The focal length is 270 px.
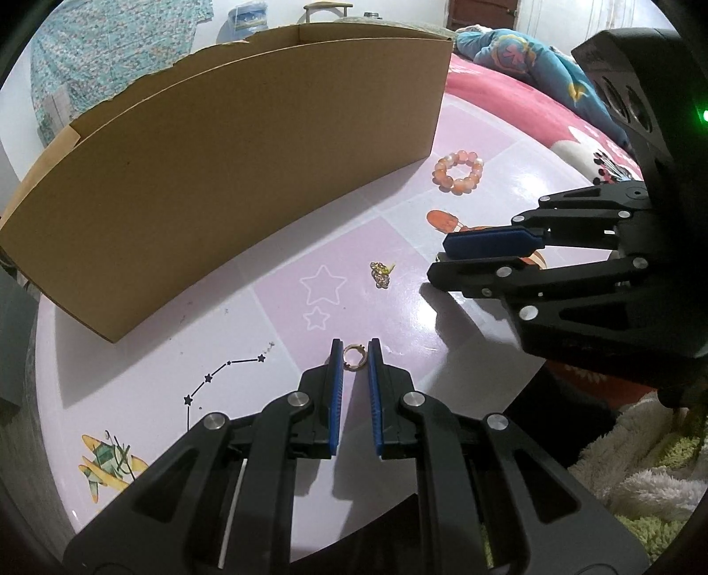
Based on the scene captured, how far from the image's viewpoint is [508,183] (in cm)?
20.1

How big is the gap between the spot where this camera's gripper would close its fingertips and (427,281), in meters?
0.057

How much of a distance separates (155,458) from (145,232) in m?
0.116

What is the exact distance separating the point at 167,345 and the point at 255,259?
0.076 m

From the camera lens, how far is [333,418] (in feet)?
0.244

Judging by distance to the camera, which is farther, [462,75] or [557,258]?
[462,75]

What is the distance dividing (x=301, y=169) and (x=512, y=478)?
0.538 feet

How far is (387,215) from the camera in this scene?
0.586 feet

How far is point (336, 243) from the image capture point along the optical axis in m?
0.165

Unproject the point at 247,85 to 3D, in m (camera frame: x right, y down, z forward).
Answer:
(-0.045, -0.082, 0.085)

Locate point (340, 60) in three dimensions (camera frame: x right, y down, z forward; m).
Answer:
(-0.008, -0.108, 0.100)

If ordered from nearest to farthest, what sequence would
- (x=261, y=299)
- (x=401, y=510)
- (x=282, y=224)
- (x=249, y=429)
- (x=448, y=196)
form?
(x=249, y=429)
(x=401, y=510)
(x=261, y=299)
(x=282, y=224)
(x=448, y=196)

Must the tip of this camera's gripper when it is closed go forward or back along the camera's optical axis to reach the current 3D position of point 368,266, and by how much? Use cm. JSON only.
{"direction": "forward", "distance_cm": 2.6}

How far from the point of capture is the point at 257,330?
0.438ft

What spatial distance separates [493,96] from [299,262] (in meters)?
0.350

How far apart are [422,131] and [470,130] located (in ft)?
0.316

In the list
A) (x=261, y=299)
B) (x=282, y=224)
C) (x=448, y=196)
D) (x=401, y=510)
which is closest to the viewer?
(x=401, y=510)

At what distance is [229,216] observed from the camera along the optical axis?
133 millimetres

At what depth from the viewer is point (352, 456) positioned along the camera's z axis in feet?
0.336

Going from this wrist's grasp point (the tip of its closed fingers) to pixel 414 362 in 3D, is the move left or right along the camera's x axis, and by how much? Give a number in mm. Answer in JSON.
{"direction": "right", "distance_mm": 29}

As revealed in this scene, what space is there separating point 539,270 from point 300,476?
5.24 inches

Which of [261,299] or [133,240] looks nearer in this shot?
[133,240]

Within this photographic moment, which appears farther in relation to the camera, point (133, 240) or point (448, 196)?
point (448, 196)

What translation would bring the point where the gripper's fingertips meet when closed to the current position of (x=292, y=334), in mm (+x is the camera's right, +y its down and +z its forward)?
(-32, -8, 3)

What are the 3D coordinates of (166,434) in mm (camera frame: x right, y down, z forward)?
(-98, 79, 98)

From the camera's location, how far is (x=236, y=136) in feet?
0.332

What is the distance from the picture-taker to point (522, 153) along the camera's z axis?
22.0 centimetres
